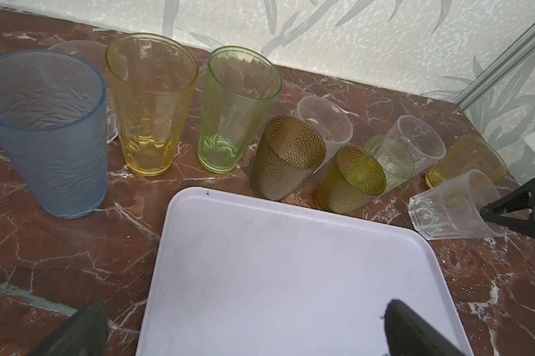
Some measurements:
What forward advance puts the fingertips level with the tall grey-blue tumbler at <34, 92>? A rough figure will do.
7 in
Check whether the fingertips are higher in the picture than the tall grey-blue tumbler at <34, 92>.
no
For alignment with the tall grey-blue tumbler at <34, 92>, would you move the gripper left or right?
left
